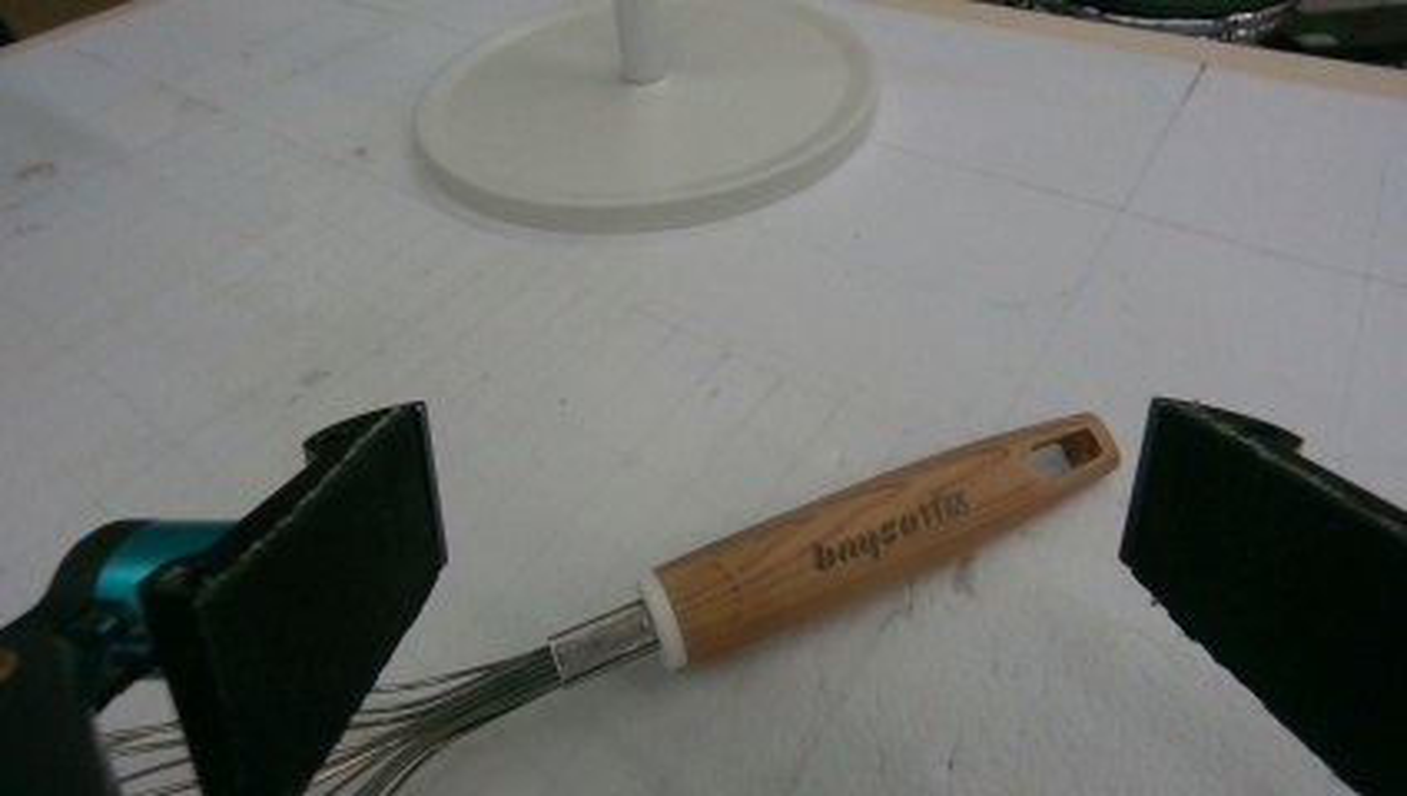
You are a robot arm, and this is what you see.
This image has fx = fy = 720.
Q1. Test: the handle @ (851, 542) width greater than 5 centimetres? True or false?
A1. false

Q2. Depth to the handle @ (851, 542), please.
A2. approx. 15.3 centimetres

